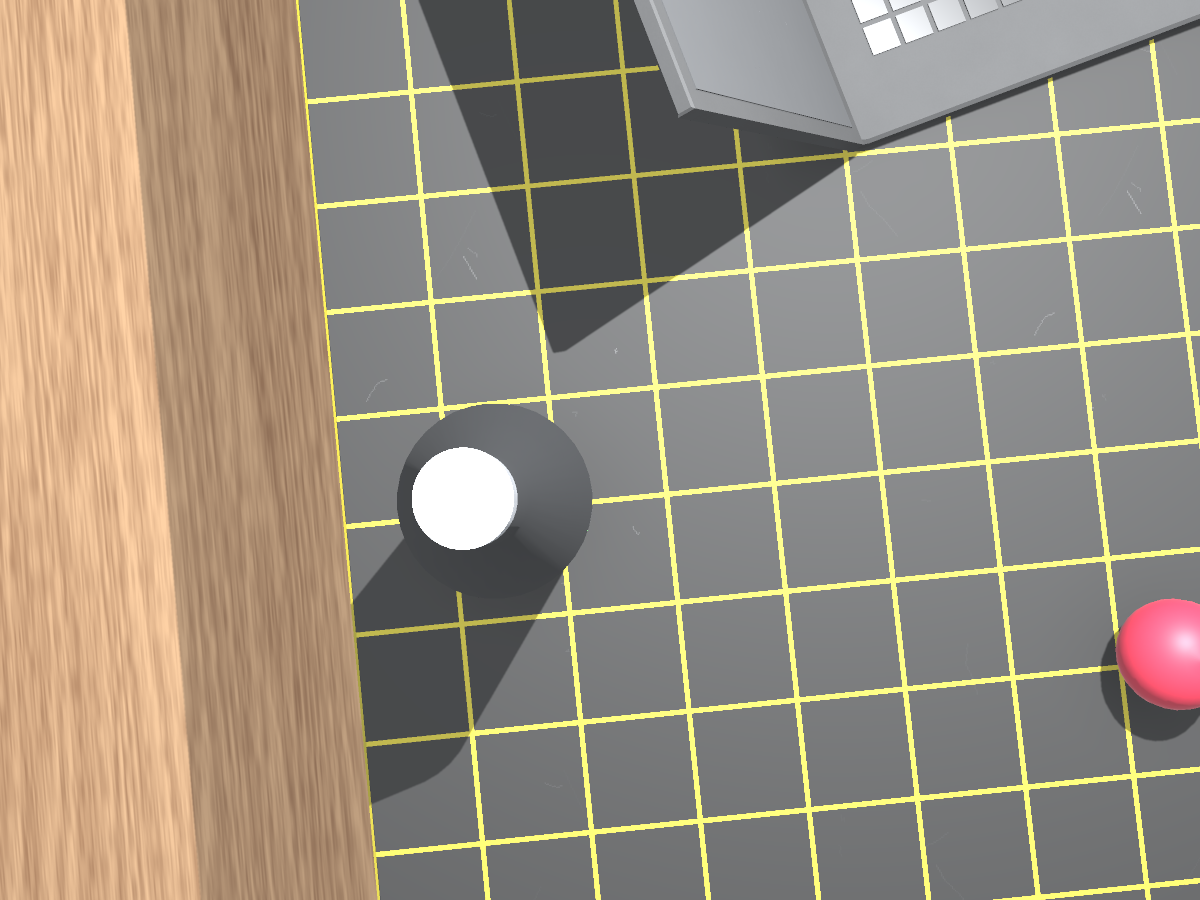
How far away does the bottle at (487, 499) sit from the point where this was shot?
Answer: The bottle at (487, 499) sits about 354 mm away.
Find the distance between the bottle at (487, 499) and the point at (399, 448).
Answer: About 311 mm, straight-line.
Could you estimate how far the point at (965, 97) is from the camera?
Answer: It's roughly 655 mm from the lens.
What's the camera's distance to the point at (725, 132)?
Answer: 665 mm, roughly.
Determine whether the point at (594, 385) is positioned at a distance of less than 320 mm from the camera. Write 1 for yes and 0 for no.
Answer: 0
